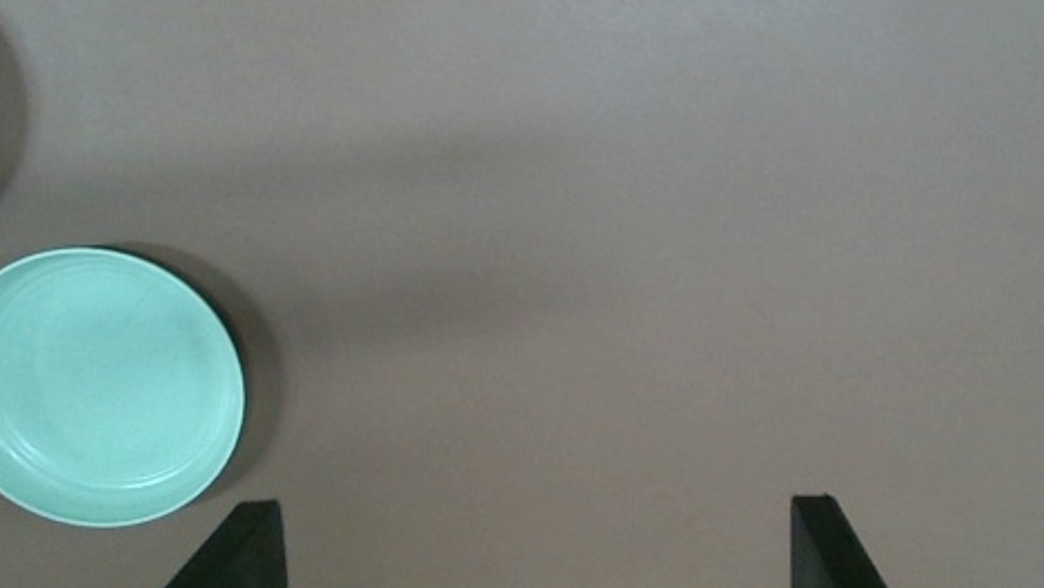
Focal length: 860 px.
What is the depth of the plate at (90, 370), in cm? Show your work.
Actual size ≈ 19.2 cm
Opposite edges: (92, 250), (92, 524)
Apparent size = 524 - 250 = 274 px
Distance from the camera = focal length · actual size / apparent size = 860 · 19.2 / 274 = 60.3 cm
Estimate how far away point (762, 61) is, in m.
0.572
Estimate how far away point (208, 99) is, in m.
0.562
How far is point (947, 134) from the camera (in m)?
0.587
